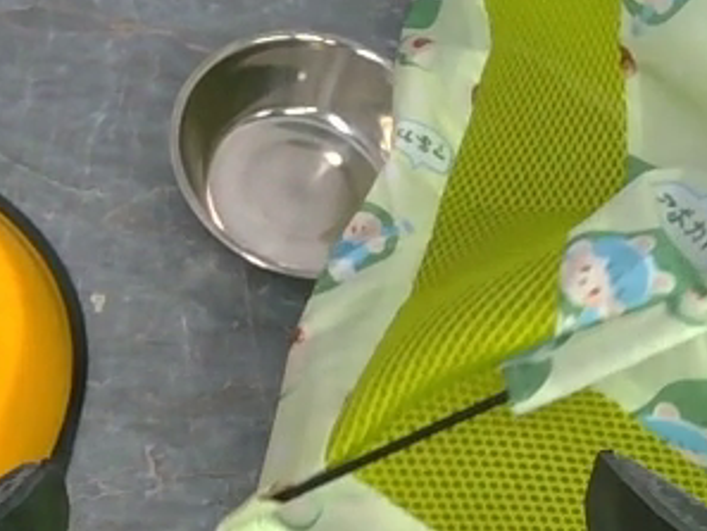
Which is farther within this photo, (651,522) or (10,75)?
(10,75)

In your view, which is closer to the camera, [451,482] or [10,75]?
[451,482]

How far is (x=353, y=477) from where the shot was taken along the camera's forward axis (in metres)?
0.356

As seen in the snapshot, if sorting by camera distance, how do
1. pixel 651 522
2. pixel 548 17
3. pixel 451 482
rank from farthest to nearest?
pixel 548 17 → pixel 451 482 → pixel 651 522

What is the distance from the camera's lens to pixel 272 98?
540 millimetres

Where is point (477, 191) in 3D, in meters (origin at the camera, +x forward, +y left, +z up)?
(0.438, -0.052, 0.030)

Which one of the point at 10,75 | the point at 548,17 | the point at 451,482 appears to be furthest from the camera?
the point at 10,75

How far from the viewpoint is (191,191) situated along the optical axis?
475 millimetres

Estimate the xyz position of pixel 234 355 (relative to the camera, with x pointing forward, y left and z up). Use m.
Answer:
(0.486, 0.057, -0.044)

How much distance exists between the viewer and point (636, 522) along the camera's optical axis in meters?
0.124

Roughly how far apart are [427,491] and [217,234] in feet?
0.572

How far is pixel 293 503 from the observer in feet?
1.175

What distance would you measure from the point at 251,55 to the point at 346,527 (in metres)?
0.260

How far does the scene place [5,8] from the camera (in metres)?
0.542

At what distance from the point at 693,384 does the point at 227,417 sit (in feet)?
0.692

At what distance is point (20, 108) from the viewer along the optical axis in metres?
0.517

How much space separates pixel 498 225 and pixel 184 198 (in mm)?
173

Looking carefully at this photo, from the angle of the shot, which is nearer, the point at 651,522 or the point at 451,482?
the point at 651,522

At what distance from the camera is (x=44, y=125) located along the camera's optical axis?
516 mm

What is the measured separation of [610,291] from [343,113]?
0.781 ft

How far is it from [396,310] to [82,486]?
0.526ft

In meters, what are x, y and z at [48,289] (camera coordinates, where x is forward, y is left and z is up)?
(0.458, 0.136, -0.011)

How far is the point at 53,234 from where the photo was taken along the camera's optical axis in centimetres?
49.1
